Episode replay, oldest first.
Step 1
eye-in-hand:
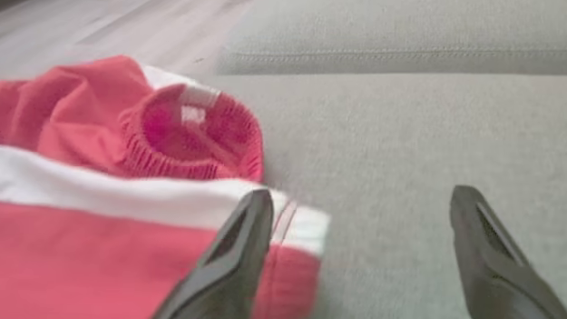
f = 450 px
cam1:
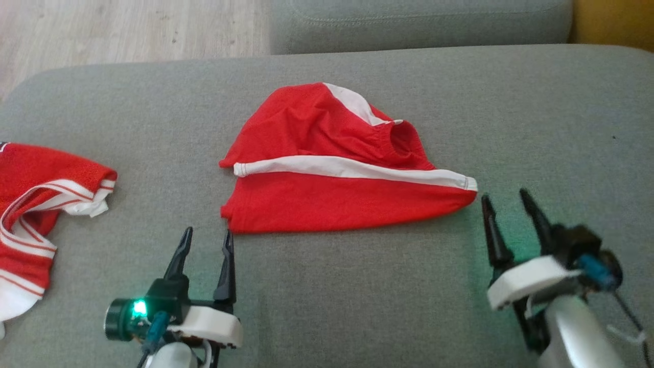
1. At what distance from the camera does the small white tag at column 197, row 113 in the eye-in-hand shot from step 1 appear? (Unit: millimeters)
243 millimetres.
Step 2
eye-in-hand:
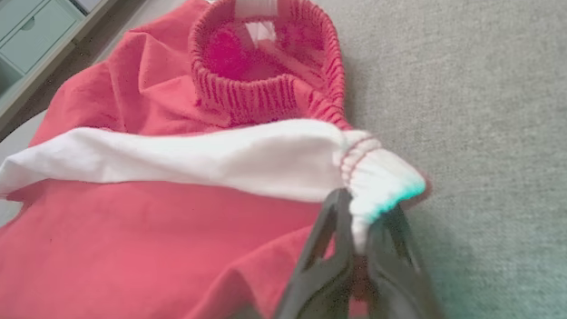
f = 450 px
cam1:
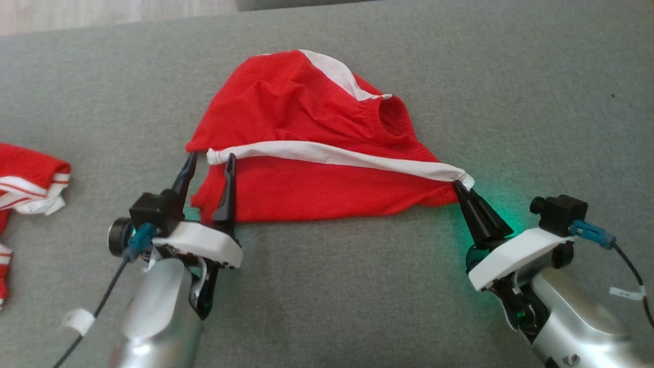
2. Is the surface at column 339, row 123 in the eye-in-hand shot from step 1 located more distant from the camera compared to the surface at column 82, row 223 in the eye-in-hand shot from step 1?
Yes.
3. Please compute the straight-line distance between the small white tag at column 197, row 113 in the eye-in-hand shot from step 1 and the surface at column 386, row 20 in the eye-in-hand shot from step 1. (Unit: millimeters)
368 millimetres.
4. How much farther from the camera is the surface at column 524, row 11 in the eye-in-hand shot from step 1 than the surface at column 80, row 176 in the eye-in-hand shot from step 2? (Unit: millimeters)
257 millimetres.
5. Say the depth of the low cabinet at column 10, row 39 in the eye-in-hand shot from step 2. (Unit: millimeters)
2088 millimetres.
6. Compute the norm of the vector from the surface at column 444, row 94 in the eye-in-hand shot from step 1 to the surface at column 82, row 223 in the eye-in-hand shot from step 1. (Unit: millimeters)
240 millimetres.
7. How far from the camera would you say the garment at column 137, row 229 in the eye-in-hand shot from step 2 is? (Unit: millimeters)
195 millimetres.
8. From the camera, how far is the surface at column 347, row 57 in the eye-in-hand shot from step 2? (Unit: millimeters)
212 millimetres.
